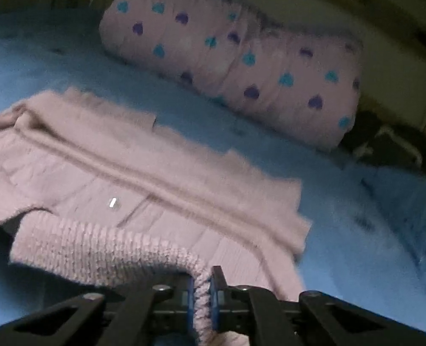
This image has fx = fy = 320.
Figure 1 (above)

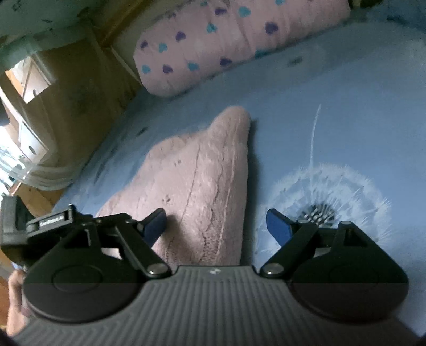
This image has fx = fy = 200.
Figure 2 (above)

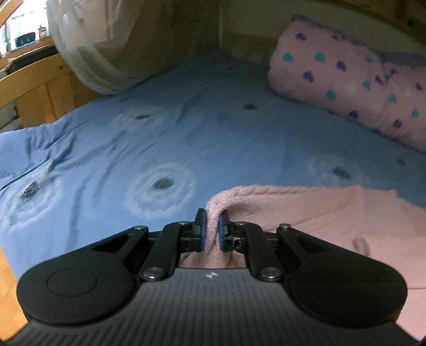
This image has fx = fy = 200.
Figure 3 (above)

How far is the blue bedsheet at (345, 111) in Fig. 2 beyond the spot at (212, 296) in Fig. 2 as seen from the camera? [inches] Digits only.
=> 6.1
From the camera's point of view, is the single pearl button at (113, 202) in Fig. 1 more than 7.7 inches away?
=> Yes
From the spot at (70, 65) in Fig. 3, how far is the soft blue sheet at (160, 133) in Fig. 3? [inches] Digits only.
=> 15.1
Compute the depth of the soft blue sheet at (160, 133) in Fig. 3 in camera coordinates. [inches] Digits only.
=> 19.6
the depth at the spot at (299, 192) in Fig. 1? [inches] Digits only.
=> 19.1
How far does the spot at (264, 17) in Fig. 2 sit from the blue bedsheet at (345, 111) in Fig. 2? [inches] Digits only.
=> 18.2
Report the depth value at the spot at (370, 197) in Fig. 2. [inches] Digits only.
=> 4.5
